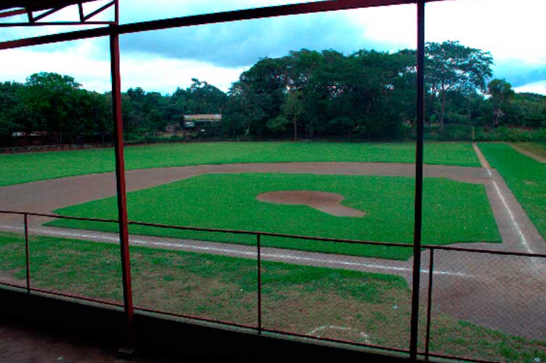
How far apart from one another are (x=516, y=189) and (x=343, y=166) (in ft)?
43.6

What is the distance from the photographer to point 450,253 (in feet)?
37.1

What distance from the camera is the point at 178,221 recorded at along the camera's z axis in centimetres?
1561

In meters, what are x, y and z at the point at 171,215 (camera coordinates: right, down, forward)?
(-3.82, 1.26, 16.71)

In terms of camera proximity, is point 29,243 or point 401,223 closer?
point 29,243

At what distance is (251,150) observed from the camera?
166 ft

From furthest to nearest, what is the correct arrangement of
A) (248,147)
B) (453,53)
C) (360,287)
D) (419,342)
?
(453,53)
(248,147)
(360,287)
(419,342)

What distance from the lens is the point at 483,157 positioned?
39.6 m

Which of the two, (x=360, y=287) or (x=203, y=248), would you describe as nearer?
(x=360, y=287)

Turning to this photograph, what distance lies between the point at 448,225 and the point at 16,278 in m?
12.4

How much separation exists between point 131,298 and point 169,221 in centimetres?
931

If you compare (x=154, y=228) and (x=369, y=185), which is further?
(x=369, y=185)

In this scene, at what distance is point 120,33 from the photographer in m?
6.16

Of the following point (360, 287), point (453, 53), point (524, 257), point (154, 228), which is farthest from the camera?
point (453, 53)

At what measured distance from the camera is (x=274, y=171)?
1194 inches

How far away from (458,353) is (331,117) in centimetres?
6571

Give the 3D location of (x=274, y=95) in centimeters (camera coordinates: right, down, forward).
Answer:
(32, -1504, 7758)

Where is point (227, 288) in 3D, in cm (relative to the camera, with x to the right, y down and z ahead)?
(-92, 220, 908)

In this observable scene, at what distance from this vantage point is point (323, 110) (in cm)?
7070

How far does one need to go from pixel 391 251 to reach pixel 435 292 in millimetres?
2816

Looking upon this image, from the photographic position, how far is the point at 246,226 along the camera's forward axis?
14569 mm

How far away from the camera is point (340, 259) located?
10.9m

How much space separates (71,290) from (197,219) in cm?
696
